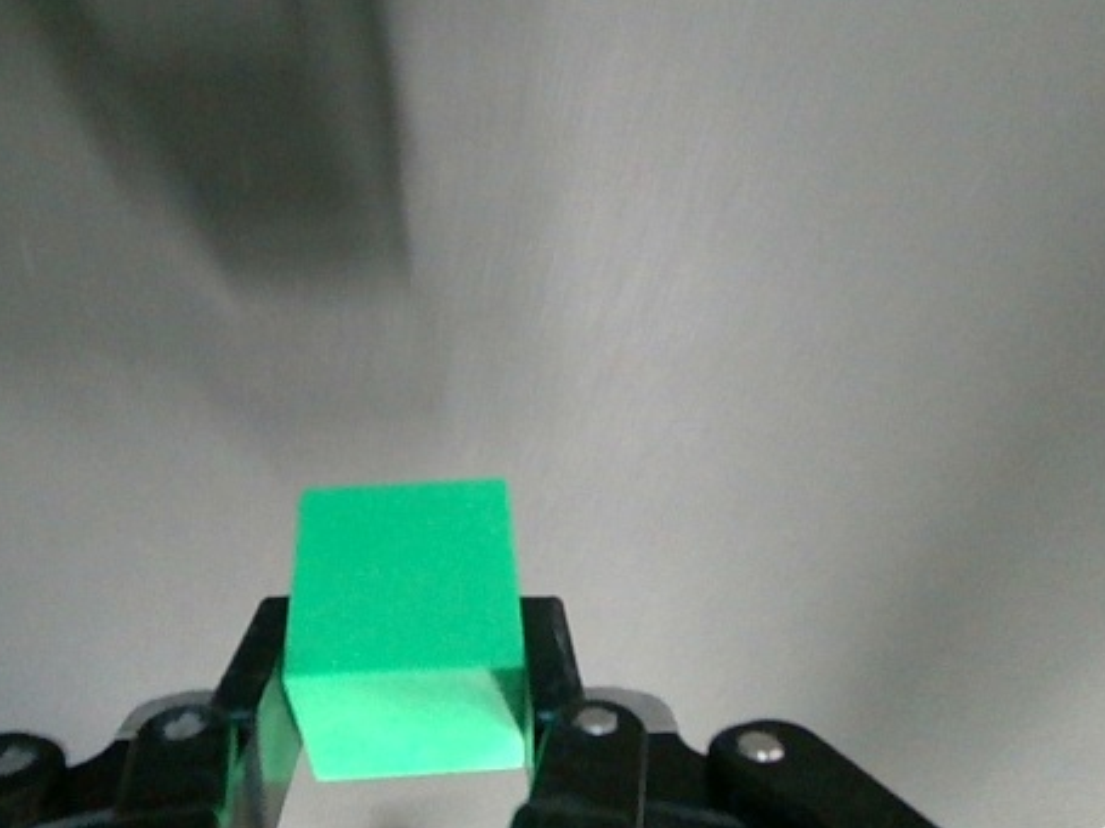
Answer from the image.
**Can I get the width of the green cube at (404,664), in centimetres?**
3.3 centimetres

